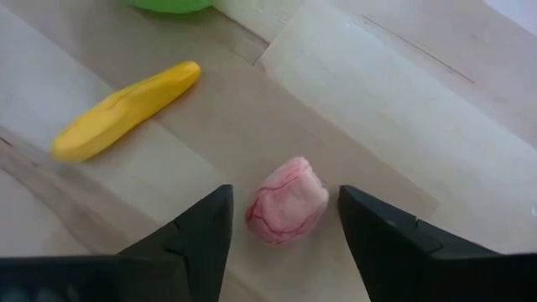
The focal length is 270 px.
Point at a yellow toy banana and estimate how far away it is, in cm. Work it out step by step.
Location: (129, 106)
Opposite edges: (55, 157), (195, 62)
Size in pixels = √((195 - 55)² + (157 - 62)²) = 169 px
Actual size ≈ 6.4 cm
Depth = focal length · actual size / size in pixels = 270 · 6.4 / 169 = 10.2 cm
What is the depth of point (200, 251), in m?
0.07
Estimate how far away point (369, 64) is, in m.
0.12
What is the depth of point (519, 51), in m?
0.12
